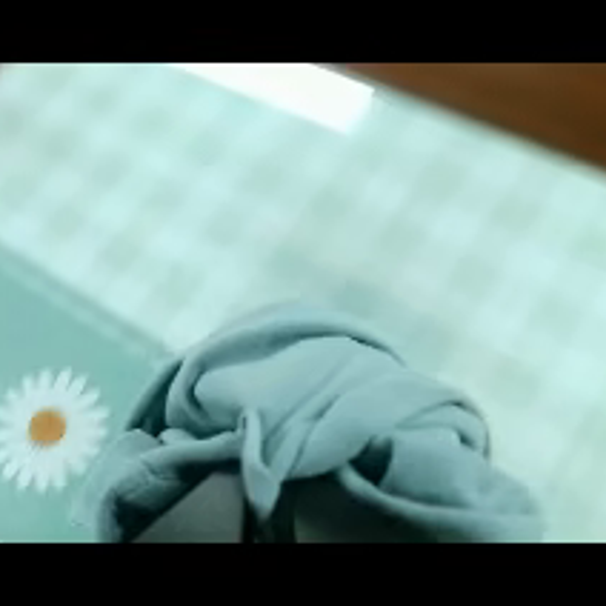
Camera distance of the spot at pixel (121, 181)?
714 millimetres
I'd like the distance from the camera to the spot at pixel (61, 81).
779 millimetres
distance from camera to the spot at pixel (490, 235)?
626 millimetres
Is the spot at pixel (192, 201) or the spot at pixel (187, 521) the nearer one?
the spot at pixel (187, 521)
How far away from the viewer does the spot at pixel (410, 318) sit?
604 millimetres
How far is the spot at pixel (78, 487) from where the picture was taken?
583 millimetres
